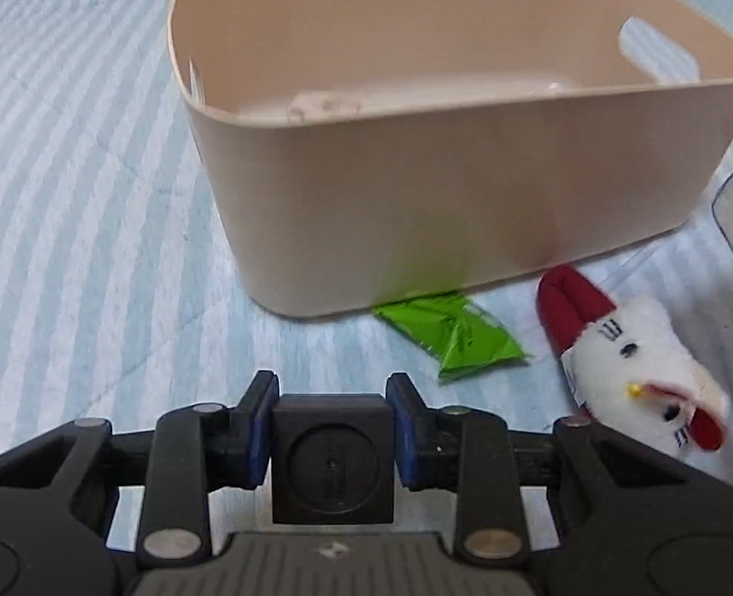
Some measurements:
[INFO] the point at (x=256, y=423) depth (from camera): 10.7 centimeters.
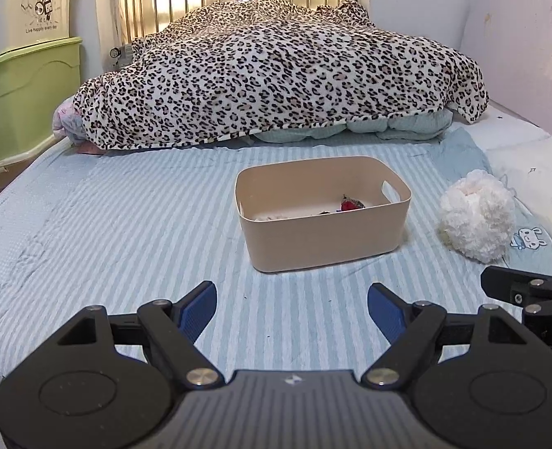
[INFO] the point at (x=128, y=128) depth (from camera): 92.3 centimeters.
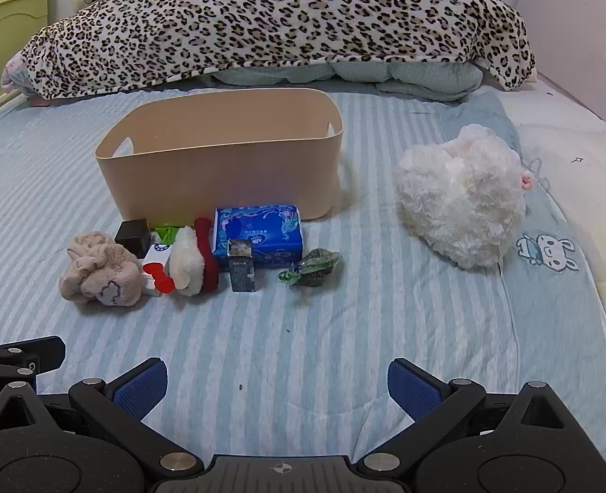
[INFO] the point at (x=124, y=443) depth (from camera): 5.4 centimeters.
